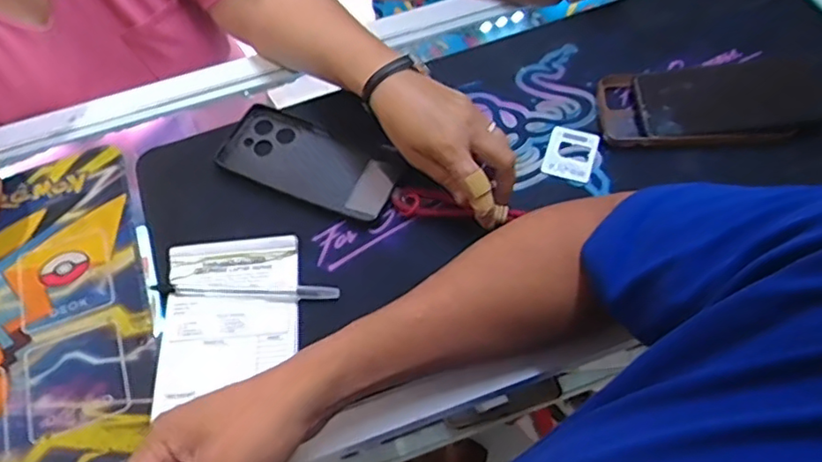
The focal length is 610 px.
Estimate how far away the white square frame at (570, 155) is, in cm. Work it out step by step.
Edge pixels: (577, 130), (563, 179)
Real span across the line of sight ≈ 4.6 cm
Span in pixels = √((577 - 563)² + (179 - 130)²) = 51 px
Distance = focal length × real span / span in pixels = 610 × 4.6 / 51 = 55.0 cm
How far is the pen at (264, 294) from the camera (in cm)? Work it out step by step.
Edge pixels: (169, 293), (339, 293)
Real span across the line of sight ≈ 13.8 cm
Span in pixels = 339 - 169 = 170 px
Distance = focal length × real span / span in pixels = 610 × 13.8 / 170 = 49.5 cm
